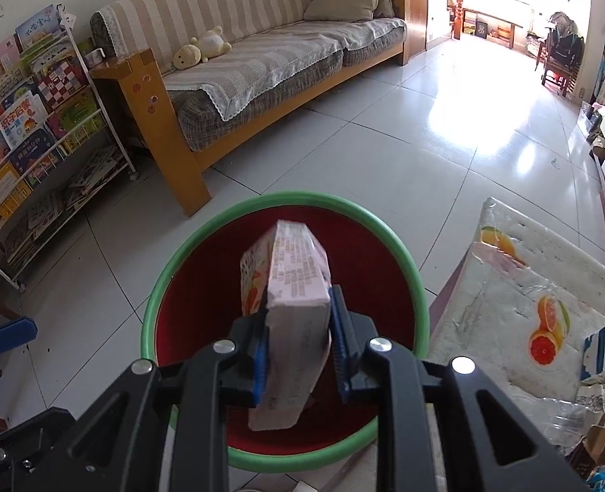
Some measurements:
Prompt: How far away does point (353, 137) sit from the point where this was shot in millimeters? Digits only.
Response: 1099

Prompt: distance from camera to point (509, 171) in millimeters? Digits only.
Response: 907

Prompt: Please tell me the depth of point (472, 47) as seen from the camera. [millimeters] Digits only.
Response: 2131

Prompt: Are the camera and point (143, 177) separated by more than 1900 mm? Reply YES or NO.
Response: NO

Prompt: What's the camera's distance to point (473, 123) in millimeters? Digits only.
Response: 1131

